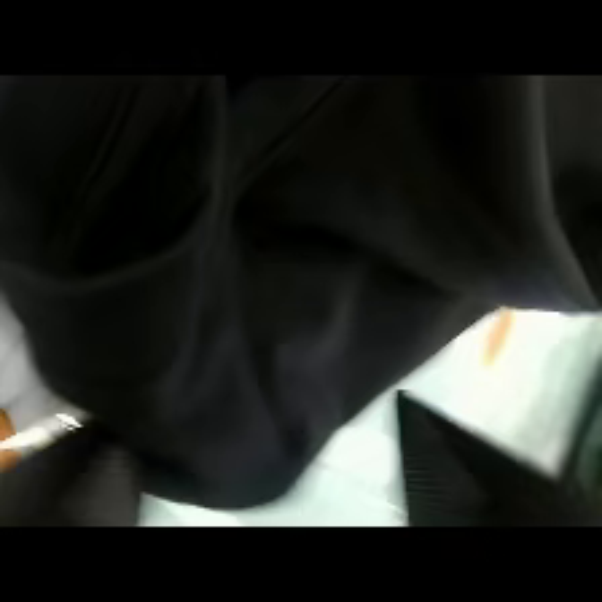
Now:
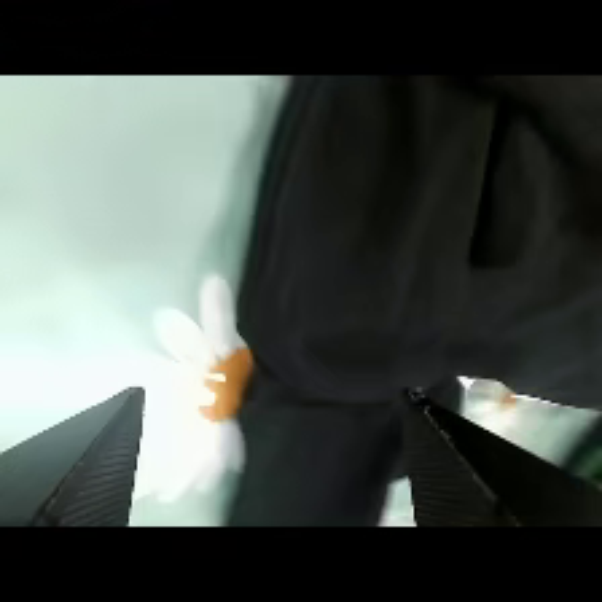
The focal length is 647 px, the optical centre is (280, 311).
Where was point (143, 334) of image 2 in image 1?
out of view
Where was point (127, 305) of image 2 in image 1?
out of view
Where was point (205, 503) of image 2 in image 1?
out of view
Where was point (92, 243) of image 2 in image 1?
out of view
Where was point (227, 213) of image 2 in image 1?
out of view
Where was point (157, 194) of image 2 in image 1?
out of view
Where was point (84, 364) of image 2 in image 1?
out of view
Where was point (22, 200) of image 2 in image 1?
out of view
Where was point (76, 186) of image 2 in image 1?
out of view
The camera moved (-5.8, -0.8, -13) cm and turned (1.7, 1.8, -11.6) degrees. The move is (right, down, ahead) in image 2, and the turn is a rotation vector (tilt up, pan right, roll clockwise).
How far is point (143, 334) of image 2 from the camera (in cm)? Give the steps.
Same point in image 1: out of view, so can't triangulate
Estimated depth ≈ 22.0 cm
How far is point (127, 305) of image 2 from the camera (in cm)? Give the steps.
Same point in image 1: out of view, so can't triangulate
Estimated depth ≈ 20.9 cm
